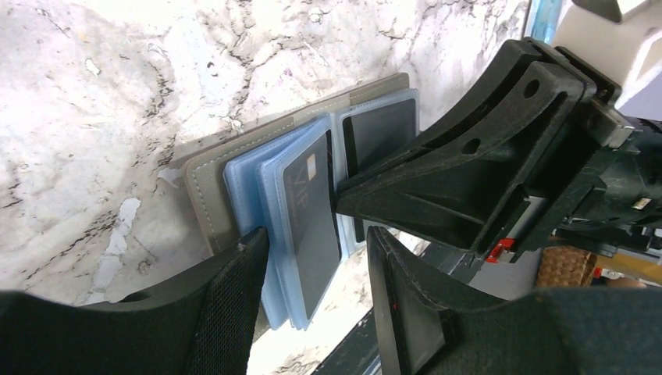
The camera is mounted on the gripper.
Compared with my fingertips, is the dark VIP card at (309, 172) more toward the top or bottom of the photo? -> top
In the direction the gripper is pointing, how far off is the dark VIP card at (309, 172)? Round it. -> 3 cm
